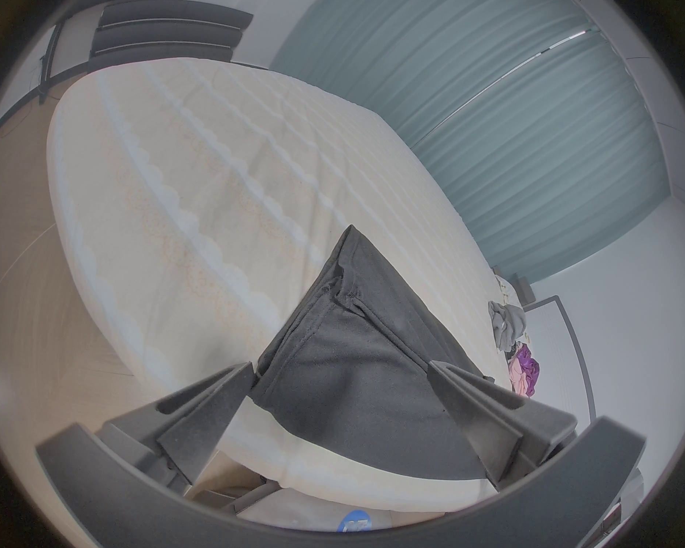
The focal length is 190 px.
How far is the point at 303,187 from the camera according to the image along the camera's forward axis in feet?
0.69

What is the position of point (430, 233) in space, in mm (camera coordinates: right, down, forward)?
(224, -103, 454)

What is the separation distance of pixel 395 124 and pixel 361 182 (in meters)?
1.43

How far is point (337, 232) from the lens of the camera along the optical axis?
0.22 meters

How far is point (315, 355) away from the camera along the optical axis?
131 millimetres

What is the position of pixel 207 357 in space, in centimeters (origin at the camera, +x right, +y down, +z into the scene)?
(-8.1, 5.0, 9.3)

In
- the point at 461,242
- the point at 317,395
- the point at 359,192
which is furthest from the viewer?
the point at 461,242

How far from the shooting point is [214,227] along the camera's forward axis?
0.13 metres

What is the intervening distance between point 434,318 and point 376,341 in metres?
0.15

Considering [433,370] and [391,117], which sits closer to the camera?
[433,370]

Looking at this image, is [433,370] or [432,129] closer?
[433,370]

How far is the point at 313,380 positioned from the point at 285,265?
0.302ft

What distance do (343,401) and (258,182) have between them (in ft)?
0.69

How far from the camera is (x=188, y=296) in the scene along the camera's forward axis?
9.9 centimetres

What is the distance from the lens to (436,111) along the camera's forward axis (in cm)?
105.6

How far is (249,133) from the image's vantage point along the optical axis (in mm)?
188

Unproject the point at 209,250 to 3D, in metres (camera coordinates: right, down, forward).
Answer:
(-0.095, -0.017, 0.118)

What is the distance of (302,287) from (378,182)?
0.31 meters

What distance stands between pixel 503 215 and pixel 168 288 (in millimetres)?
1909

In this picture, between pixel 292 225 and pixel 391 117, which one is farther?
pixel 391 117

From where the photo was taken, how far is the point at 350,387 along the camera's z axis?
13.6 centimetres

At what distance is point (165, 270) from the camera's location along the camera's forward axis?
9.4 centimetres

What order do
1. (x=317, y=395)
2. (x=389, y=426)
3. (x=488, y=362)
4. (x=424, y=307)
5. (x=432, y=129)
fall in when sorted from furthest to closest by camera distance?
(x=432, y=129)
(x=488, y=362)
(x=424, y=307)
(x=389, y=426)
(x=317, y=395)
